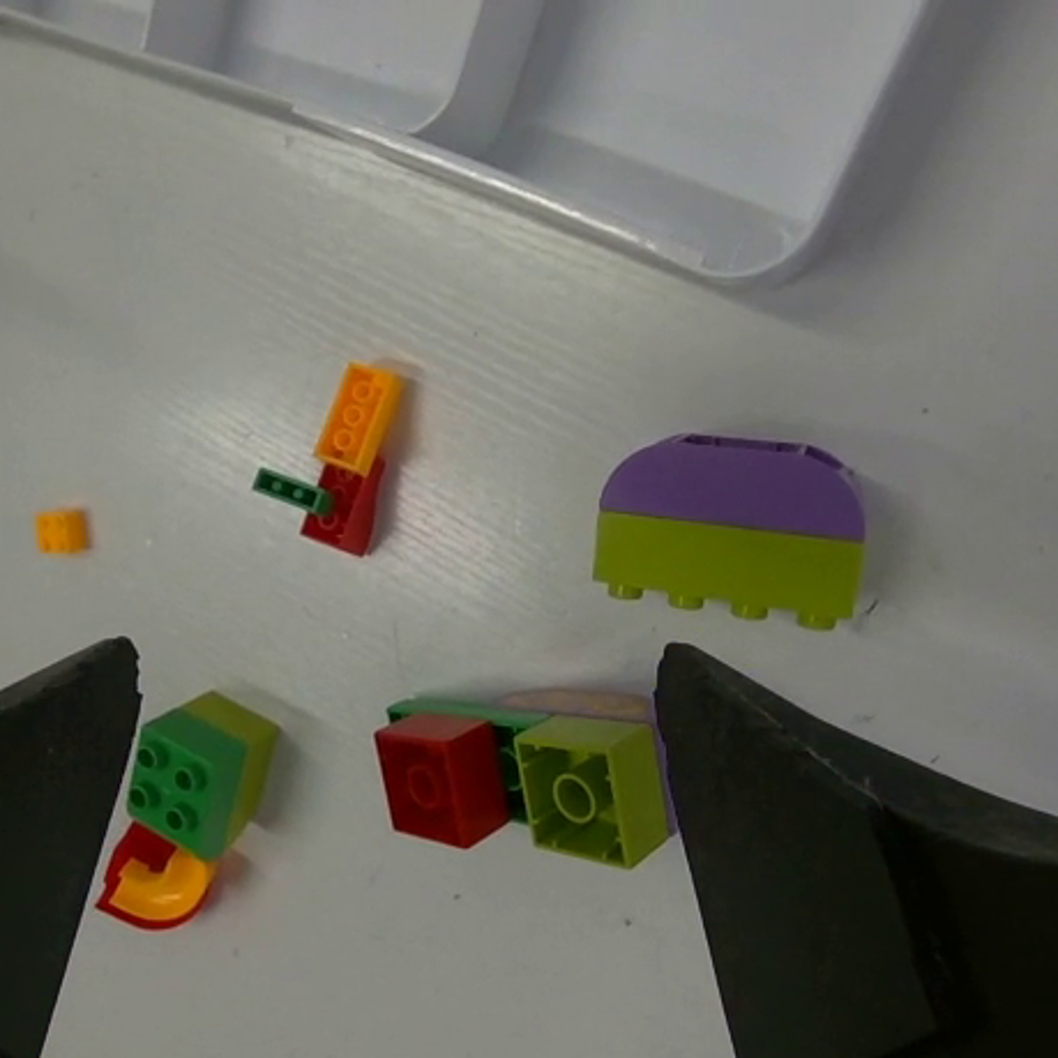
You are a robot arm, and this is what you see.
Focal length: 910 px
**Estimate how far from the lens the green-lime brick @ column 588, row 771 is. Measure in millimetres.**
It's about 233 mm away.

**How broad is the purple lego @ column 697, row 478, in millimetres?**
I'd say 21 mm.

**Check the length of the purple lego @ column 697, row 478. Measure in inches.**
About 2.2 in.

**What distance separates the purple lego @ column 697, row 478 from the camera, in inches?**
8.8 in from the camera.

